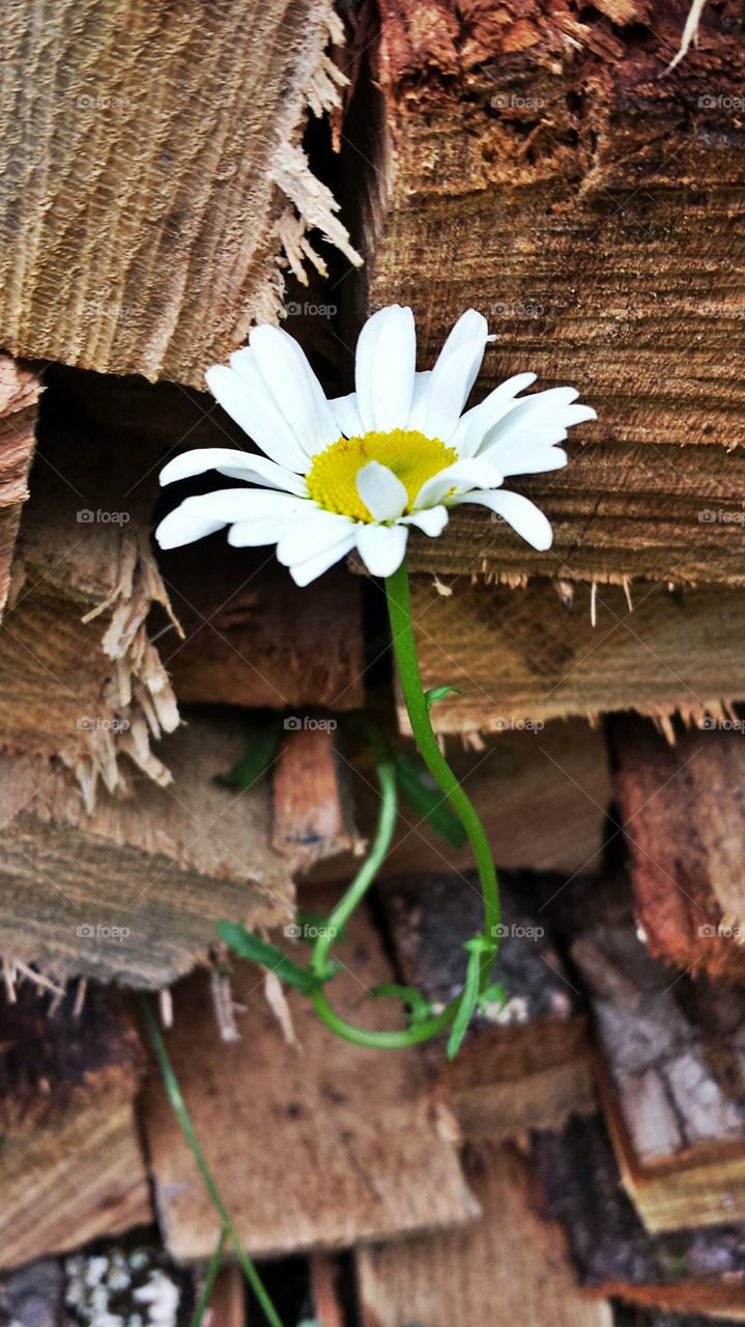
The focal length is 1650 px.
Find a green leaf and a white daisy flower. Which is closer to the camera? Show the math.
Green leaf: pixel (468, 991), depth ≈ 20.8 cm
White daisy flower: pixel (370, 448), depth ≈ 17.8 cm
Comparison: 17.8 < 20.8
Closer to the camera: white daisy flower
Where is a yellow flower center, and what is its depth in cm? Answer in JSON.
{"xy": [379, 449], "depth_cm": 17.7}
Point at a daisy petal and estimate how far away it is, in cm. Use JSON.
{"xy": [233, 469], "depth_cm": 18.1}
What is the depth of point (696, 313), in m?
0.185
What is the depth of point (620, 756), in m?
0.261
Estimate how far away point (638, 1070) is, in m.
0.270
